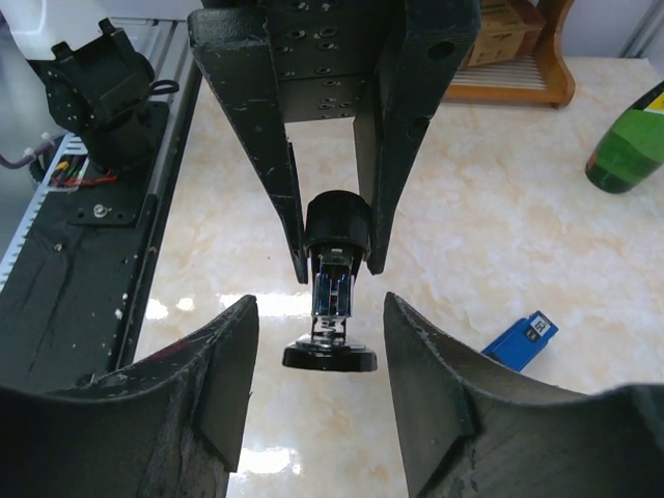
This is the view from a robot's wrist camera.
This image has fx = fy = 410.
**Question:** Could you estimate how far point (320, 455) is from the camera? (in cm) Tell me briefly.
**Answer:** From the viewpoint of this photo, point (320, 455) is 31.9cm away.

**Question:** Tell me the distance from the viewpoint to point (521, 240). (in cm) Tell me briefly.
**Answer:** Looking through the camera, point (521, 240) is about 44.3cm away.

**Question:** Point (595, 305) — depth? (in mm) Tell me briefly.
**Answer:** The camera sees point (595, 305) at a depth of 404mm.

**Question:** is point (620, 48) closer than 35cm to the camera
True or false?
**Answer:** false

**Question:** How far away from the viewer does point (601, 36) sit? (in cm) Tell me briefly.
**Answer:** In this image, the depth of point (601, 36) is roughly 68.1cm.

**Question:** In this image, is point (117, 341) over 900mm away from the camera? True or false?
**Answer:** false

